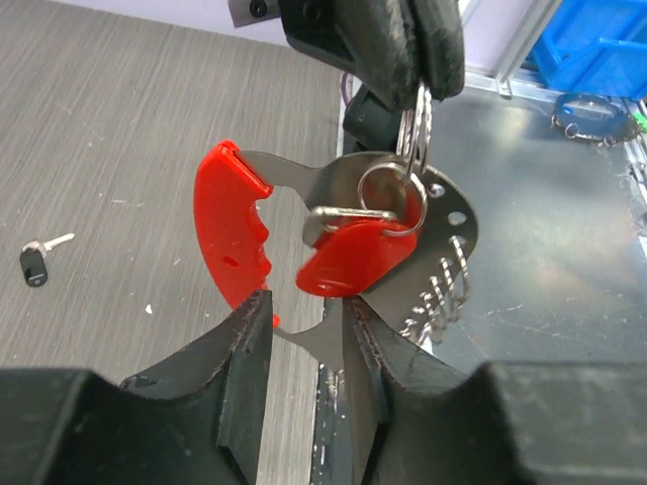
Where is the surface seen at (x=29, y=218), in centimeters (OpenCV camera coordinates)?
(-34.5, -2.8, 49.9)

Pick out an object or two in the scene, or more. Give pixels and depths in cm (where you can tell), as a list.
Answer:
- blue bin (616, 39)
- black-headed key (34, 265): 46.8 cm
- ring (412, 122)
- long red tag (230, 238)

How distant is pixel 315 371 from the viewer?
46.5 centimetres

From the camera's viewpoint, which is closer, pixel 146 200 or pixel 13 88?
pixel 146 200

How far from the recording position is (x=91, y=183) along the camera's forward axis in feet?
1.771

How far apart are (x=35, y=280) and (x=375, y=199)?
0.467 meters

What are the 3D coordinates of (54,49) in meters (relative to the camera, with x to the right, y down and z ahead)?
(-0.415, -0.298, 0.656)

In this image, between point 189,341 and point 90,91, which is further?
point 90,91

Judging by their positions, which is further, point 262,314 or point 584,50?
point 584,50

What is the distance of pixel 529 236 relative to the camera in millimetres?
617

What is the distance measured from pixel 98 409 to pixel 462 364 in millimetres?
509

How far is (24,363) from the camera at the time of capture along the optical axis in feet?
1.369

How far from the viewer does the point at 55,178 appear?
1.752ft

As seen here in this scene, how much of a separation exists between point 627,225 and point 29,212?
2.688 feet

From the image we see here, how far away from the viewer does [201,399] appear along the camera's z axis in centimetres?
5.4

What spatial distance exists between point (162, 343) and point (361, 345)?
0.404m

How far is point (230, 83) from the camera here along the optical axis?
68.3cm

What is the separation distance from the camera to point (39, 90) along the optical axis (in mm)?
607
